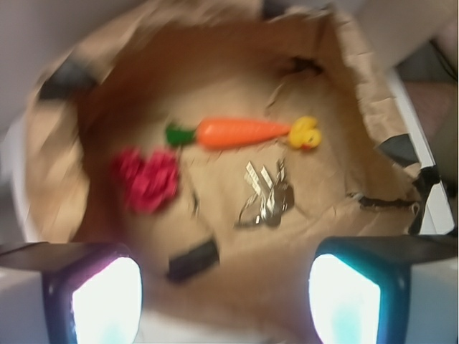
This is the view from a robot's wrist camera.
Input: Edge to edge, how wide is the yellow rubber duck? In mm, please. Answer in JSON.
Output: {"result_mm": 29}
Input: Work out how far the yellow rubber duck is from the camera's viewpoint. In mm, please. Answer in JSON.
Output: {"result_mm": 225}
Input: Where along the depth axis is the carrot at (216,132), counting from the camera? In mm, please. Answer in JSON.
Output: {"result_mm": 224}
